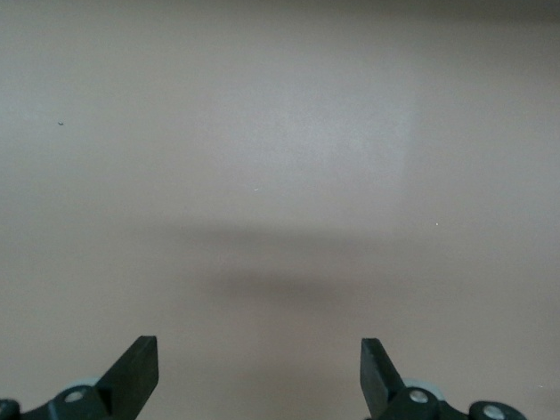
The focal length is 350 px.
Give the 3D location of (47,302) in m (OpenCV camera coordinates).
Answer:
(-0.376, 0.151, 0.553)

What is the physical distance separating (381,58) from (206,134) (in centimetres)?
27.5

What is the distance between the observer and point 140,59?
19.98 inches

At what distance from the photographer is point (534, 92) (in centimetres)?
48.5

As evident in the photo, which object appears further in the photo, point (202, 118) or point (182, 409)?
point (182, 409)

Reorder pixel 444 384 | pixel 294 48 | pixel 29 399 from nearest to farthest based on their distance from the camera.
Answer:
1. pixel 294 48
2. pixel 444 384
3. pixel 29 399

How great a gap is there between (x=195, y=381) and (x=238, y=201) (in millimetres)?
302

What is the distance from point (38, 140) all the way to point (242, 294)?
0.392 metres

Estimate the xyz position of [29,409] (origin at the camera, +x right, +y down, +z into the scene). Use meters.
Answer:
(-0.418, 0.334, 0.571)

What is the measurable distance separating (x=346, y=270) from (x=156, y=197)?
311mm

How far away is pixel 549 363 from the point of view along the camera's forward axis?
0.524 metres

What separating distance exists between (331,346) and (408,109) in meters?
0.377

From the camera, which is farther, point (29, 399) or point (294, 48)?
point (29, 399)

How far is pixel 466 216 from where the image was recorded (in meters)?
0.508

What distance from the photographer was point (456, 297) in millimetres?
521

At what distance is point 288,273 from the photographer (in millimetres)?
529

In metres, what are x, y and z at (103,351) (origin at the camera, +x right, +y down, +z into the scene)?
(-0.287, 0.230, 0.556)

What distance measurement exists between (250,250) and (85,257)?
0.866 feet

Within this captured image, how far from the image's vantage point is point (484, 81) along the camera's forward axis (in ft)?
1.598

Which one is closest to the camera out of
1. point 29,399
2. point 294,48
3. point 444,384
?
point 294,48

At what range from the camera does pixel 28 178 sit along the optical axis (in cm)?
53.4

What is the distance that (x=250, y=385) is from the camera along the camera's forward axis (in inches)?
21.64

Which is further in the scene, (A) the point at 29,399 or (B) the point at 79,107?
(A) the point at 29,399
